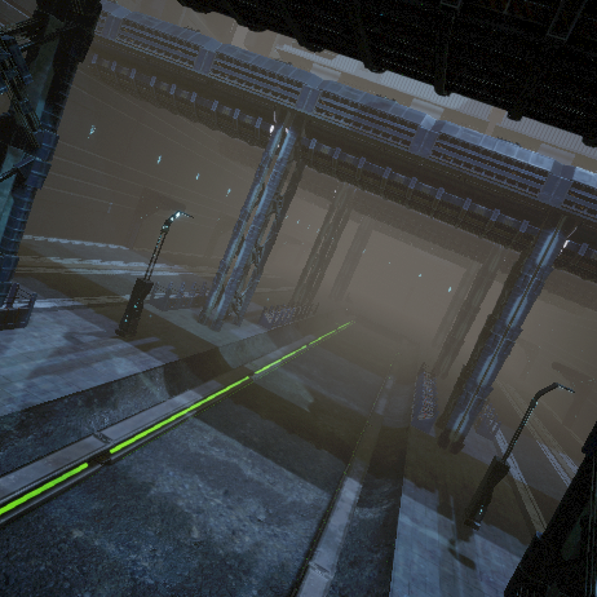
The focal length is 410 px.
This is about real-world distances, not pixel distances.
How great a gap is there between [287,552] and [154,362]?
8570 mm

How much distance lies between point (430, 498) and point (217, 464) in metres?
7.58

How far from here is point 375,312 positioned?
57.8 metres

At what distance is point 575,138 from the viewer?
1498 inches

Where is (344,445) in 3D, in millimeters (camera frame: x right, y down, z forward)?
(2122, 6502, 18310)

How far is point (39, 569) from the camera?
858 centimetres

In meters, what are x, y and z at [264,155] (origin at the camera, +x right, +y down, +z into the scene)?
(-1.64, -7.30, 21.26)

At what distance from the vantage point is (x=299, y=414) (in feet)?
64.2

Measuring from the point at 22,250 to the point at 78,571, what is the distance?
19321 mm

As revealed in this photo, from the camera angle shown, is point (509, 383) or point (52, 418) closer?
point (52, 418)

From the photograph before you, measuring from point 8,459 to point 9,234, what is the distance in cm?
532

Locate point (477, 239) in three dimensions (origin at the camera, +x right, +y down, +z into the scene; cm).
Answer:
(1438, -470, 3181)

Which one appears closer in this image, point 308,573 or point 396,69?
point 396,69

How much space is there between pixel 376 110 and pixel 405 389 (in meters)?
18.6

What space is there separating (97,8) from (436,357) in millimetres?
40222

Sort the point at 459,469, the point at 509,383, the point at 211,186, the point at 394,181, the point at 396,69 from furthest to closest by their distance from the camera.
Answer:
the point at 509,383
the point at 211,186
the point at 394,181
the point at 459,469
the point at 396,69

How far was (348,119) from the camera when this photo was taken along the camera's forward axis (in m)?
19.6

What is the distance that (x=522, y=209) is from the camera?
17.5 meters

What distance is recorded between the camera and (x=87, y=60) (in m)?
24.4

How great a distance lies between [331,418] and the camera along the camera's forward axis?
20.5 metres

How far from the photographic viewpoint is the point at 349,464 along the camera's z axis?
15.6 m

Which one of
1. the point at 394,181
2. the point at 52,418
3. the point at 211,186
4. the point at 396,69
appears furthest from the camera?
the point at 211,186

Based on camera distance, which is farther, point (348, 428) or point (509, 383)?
point (509, 383)
